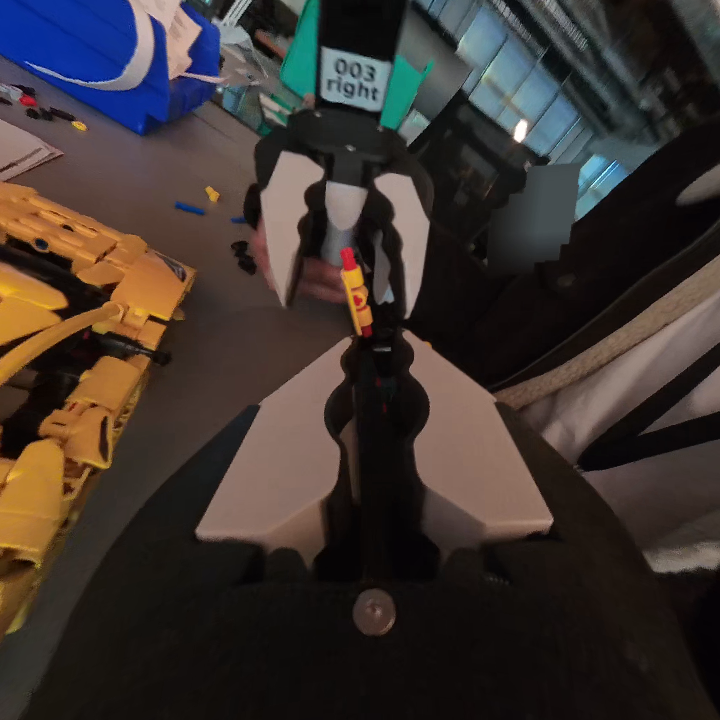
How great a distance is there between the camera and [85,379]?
0.139 meters

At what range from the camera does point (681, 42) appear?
339.2cm

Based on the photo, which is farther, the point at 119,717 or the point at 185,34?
the point at 185,34

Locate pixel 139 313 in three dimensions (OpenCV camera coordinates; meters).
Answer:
(-0.100, -0.021, 0.169)

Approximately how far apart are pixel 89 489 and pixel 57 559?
0.024 m

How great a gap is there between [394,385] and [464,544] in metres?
0.220

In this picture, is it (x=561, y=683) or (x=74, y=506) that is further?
(x=74, y=506)

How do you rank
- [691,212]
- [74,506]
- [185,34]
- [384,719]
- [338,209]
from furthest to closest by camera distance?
[185,34], [691,212], [338,209], [74,506], [384,719]

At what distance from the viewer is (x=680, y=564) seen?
0.581ft

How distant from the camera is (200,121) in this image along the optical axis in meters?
0.519

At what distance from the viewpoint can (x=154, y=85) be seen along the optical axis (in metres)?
0.350

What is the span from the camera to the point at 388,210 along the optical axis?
7.63 inches

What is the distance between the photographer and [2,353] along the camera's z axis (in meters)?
0.109

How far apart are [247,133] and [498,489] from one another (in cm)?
69.9

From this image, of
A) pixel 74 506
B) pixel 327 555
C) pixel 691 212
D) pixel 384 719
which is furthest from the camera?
pixel 691 212

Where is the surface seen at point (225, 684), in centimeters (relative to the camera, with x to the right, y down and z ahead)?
(-1.6, 4.0, 4.3)

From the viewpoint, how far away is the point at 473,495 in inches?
2.69

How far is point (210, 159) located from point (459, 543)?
512 mm

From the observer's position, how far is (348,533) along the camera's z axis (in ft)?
0.642

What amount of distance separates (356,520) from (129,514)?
0.111m

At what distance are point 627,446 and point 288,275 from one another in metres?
0.254

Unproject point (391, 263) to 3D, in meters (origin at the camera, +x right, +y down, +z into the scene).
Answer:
(0.017, -0.047, 0.172)

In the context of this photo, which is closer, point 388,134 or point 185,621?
point 185,621
